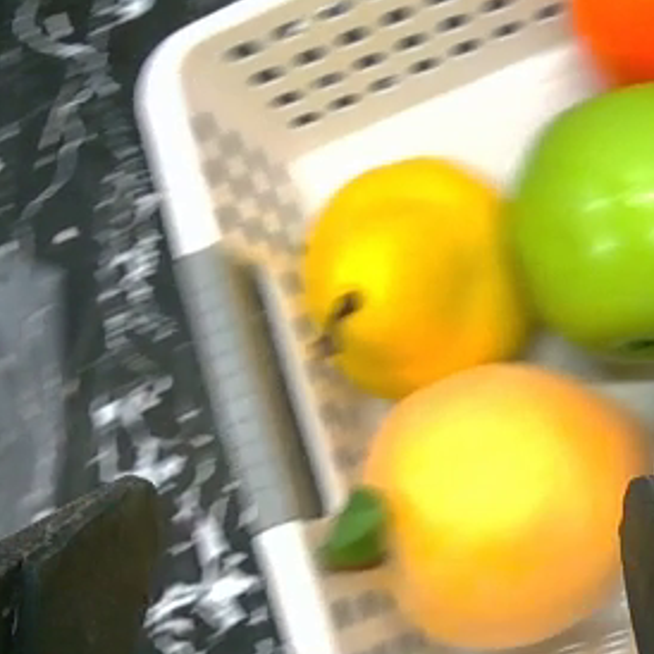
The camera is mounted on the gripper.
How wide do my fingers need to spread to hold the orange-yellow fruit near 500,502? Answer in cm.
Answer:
7.1
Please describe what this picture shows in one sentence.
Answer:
A pale plastic basket holding several colourful fruits sits on a dark surface with white marbling, seen from between two dark gripper fingers.
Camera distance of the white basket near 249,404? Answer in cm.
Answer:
24.8
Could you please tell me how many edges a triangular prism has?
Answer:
Nine edges
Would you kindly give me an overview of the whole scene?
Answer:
A light-coloured plastic basket with perforated sides and a grey handle rests on a black surface with white, marble-like streaks. Inside are round fruits in yellow, orange and green, with part of a red-orange one at the top right corner. Dark gripper fingers show at the lower left and right edges, and the image is somewhat blurry.
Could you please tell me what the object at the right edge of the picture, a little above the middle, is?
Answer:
A shiny green apple
